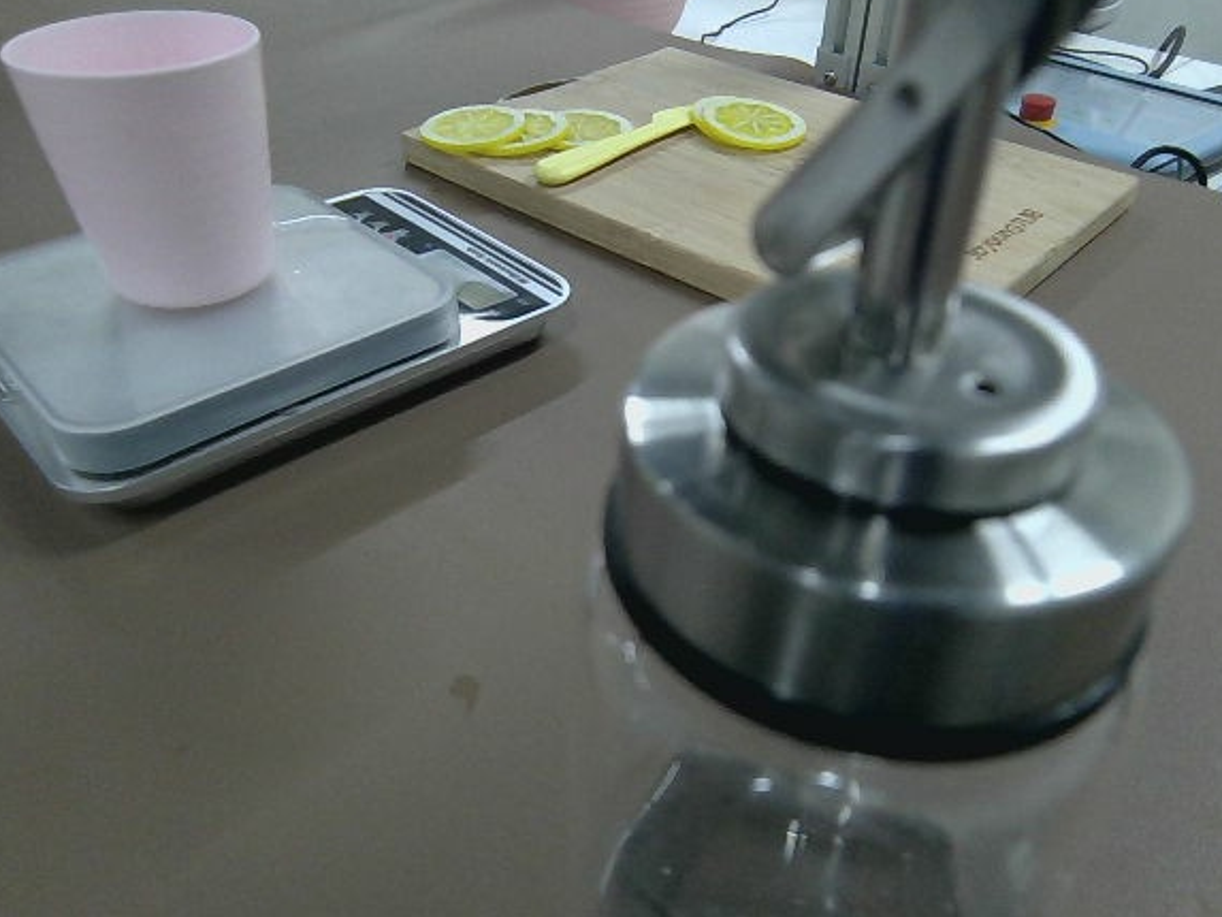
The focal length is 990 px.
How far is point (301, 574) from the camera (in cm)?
30.3
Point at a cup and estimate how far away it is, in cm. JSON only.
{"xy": [143, 103], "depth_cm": 29.1}
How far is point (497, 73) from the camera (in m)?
0.683
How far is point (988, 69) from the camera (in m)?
0.073
